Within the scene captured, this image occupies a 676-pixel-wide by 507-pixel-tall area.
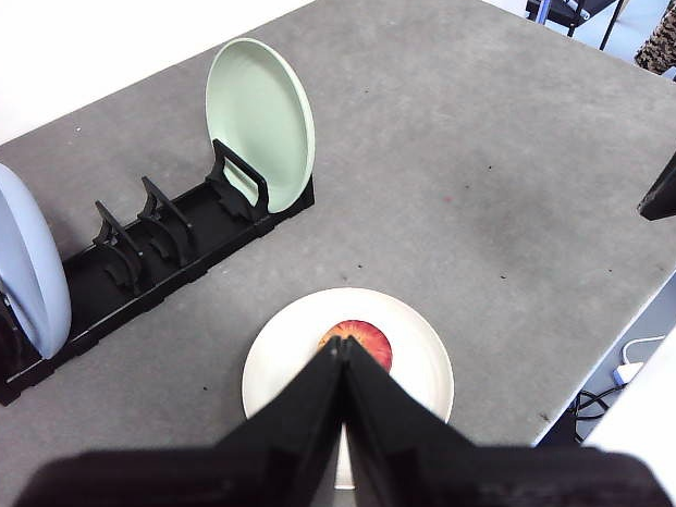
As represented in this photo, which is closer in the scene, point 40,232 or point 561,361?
point 40,232

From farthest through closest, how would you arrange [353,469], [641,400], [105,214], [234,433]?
[105,214] > [641,400] > [353,469] > [234,433]

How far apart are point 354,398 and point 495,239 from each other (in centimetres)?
54.9

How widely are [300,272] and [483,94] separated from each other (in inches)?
17.62

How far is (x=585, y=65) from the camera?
0.84m

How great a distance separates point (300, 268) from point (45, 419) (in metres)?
0.30

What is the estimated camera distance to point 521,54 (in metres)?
0.87

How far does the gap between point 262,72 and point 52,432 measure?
1.435 ft

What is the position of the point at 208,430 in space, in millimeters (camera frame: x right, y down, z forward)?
(-124, 169, 476)

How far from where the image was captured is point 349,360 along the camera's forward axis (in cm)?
11.4

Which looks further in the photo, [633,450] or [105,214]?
[105,214]

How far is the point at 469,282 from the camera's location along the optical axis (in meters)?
0.57

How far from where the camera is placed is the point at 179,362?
1.705ft

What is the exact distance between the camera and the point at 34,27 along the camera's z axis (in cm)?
68.7

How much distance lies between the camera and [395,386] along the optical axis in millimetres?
100

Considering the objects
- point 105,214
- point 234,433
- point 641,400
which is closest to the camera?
point 234,433

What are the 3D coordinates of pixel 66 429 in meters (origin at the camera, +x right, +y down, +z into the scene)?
(-0.260, 0.169, 0.479)

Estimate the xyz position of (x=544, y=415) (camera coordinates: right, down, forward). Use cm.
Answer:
(19.9, 15.6, 47.7)

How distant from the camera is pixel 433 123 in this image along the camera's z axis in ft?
2.48

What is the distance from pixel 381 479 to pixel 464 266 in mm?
532

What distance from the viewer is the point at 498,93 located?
79.9 centimetres

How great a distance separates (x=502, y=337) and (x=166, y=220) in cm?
42.1

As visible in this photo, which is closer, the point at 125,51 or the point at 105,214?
the point at 105,214
